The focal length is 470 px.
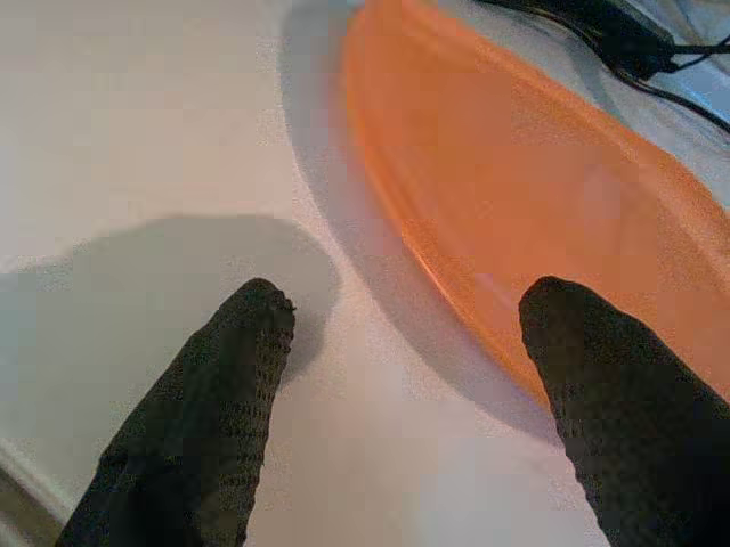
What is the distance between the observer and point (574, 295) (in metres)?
0.09

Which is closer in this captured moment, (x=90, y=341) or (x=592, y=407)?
(x=592, y=407)

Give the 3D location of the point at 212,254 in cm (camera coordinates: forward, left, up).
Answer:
(12.5, 4.2, 0.7)

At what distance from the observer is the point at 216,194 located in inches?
5.37

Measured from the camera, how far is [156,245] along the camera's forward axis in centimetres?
12.0

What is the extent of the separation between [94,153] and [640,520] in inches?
5.77

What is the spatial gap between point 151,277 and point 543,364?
0.307 ft

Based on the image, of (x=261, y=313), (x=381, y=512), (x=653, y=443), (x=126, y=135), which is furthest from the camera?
(x=126, y=135)

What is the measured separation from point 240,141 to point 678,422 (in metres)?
0.14

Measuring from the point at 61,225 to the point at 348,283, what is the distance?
7.6 cm

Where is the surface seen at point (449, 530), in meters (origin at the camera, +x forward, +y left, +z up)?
(0.112, -0.020, -0.061)

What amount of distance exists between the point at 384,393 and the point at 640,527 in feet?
0.23

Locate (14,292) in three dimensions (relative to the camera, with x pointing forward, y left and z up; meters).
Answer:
(0.101, 0.077, -0.002)

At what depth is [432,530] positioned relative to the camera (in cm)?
11.0

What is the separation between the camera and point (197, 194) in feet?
0.44

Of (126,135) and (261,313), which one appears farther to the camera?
(126,135)

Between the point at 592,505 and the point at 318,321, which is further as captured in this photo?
the point at 318,321

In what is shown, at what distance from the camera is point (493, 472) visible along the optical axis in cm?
12.7

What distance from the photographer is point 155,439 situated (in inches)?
2.34

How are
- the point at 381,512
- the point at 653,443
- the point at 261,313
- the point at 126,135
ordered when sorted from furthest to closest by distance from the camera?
the point at 126,135, the point at 381,512, the point at 261,313, the point at 653,443

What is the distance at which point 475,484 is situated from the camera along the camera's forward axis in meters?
0.12

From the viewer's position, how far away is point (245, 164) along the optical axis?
148 millimetres

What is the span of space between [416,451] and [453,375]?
2.8 centimetres
